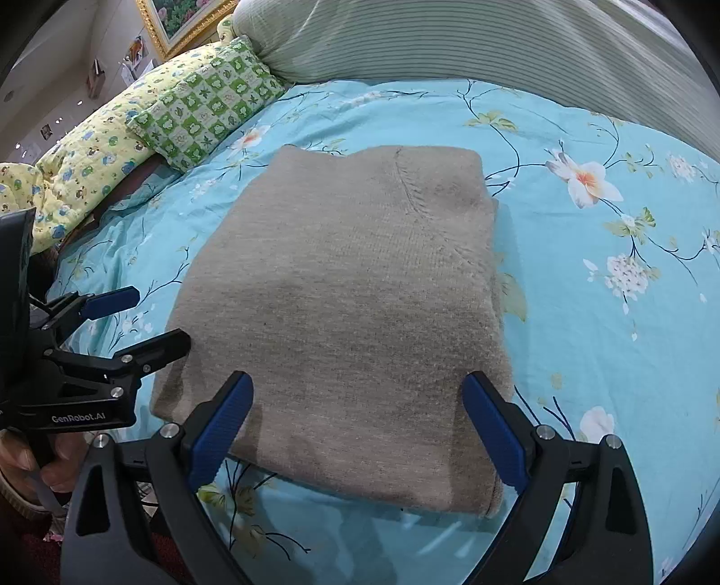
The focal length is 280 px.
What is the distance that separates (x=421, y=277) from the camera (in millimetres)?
129

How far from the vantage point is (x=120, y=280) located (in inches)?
11.89

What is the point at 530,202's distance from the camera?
0.210 meters

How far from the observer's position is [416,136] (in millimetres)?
293

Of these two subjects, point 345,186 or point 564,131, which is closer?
point 345,186

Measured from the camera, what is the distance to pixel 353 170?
197mm

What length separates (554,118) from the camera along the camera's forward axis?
0.258 metres

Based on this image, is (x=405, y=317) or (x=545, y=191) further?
(x=545, y=191)

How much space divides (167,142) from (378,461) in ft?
2.057

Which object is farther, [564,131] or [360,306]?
[564,131]

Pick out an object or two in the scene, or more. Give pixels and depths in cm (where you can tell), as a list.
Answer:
- folded sweater [351, 293]: 13.3 cm
- yellow patterned pillow [81, 167]

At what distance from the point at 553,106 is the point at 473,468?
19.13 inches

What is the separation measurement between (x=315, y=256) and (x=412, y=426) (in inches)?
3.92

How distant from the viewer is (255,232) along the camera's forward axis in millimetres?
170

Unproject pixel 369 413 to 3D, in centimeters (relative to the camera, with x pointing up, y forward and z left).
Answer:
(-5.4, 12.0, -0.5)

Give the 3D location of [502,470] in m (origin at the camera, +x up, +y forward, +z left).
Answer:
(-0.055, 0.066, -0.046)

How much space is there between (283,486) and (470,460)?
108 millimetres

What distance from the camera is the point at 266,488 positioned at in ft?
0.434
